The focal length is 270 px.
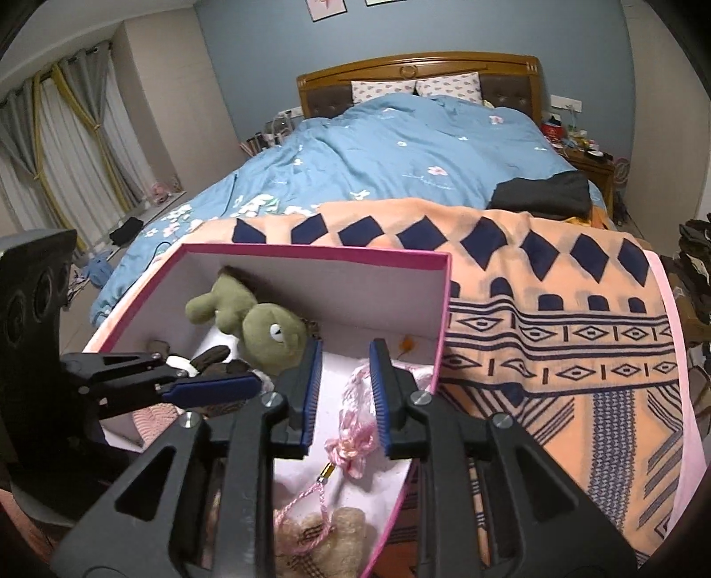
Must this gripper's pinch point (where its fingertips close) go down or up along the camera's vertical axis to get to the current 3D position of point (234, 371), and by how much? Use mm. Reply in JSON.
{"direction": "down", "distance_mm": 31}

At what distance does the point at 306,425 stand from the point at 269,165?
1136 mm

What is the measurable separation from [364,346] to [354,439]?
88mm

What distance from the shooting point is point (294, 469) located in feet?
0.538

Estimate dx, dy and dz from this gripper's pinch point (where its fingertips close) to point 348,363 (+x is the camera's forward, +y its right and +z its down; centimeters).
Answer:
(9.0, 0.1, 3.3)

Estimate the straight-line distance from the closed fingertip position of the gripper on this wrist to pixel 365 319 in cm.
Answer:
9.7

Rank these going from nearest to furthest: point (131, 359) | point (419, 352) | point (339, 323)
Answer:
point (131, 359), point (419, 352), point (339, 323)

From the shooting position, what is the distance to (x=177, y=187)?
1.795 m

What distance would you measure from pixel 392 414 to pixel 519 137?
3.701 feet

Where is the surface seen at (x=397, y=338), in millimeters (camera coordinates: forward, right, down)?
(222, 43, 49)

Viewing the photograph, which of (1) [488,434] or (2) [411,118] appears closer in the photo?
(1) [488,434]

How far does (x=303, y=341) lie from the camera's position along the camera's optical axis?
219 mm

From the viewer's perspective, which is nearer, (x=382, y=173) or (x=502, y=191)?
(x=502, y=191)

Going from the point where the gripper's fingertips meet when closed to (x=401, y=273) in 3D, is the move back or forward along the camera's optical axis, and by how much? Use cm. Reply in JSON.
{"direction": "forward", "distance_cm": 4.0}

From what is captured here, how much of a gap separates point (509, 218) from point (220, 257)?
318 mm

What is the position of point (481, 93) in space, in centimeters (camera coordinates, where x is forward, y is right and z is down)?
(110.4, 74.3, -101.6)

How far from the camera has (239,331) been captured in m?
0.214

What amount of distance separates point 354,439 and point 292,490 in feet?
0.223

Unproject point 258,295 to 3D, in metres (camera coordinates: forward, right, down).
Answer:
(0.259, -0.084, 0.015)

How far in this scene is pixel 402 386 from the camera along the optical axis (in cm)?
8.6

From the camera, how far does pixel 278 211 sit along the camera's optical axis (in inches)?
26.39

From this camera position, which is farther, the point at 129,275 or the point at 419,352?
the point at 129,275

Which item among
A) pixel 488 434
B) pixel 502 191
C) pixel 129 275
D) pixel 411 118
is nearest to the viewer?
pixel 488 434

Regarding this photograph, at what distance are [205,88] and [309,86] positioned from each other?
3.154 feet

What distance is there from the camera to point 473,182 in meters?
0.639

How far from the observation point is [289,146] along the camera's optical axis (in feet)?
3.890

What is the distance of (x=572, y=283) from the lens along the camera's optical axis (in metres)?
0.202
